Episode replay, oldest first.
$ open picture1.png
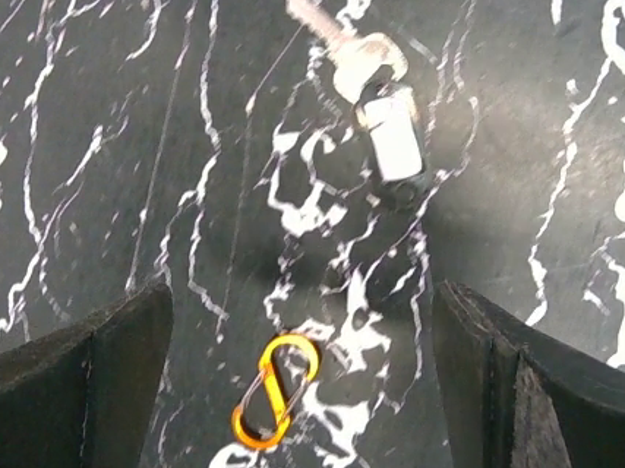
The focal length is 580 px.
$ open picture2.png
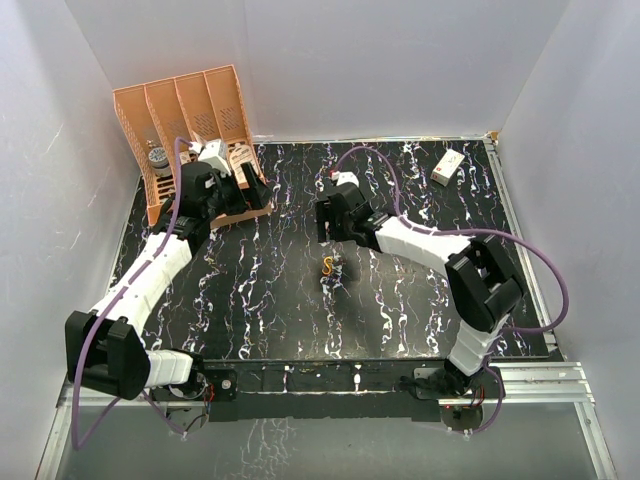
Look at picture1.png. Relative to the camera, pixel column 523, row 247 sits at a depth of 20.8 cm.
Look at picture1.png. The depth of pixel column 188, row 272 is 23.5 cm.
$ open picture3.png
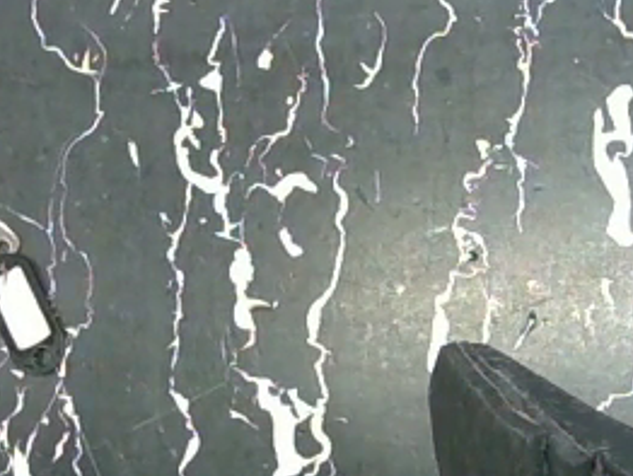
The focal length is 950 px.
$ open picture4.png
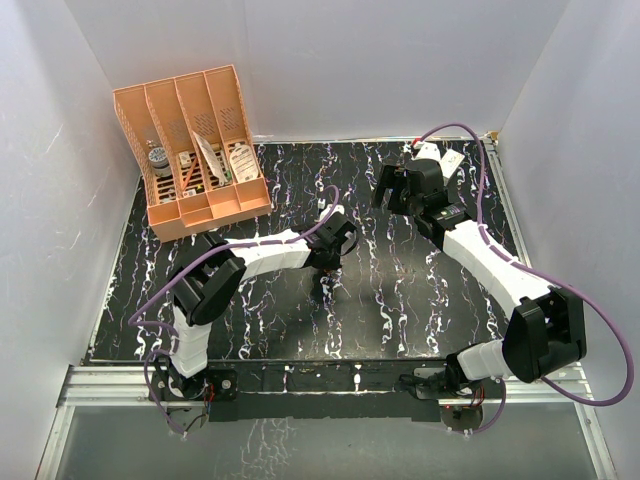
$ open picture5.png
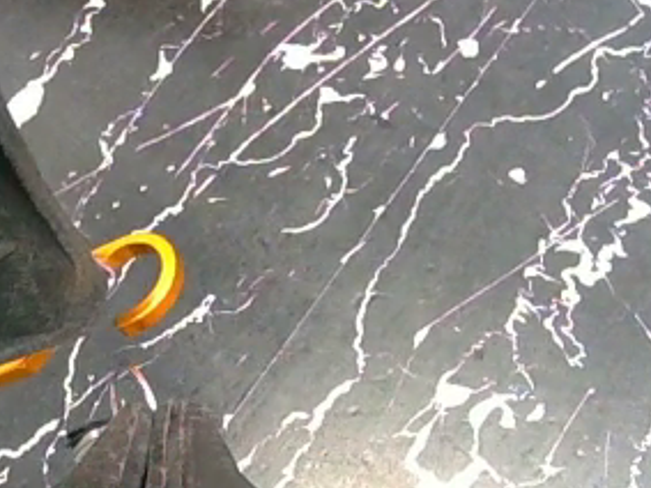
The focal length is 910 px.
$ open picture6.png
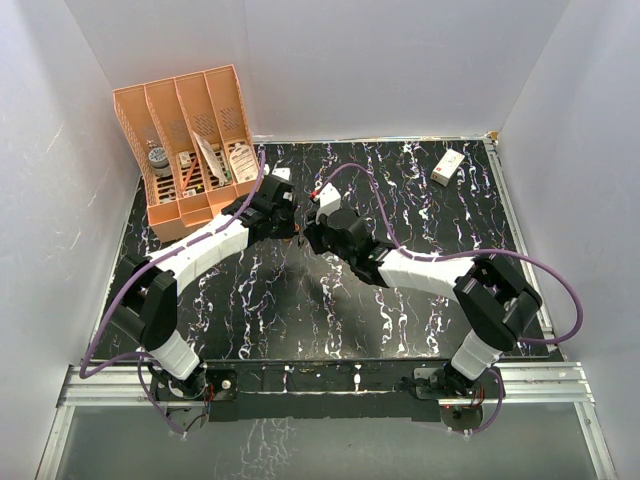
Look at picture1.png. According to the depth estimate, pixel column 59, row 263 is 24.6 cm from the camera.
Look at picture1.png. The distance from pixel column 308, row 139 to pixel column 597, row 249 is 11.3 cm.
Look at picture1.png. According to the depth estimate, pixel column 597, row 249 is 20.3 cm from the camera.
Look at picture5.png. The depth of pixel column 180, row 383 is 27.1 cm.
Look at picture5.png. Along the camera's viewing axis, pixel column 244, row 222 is 29.1 cm out.
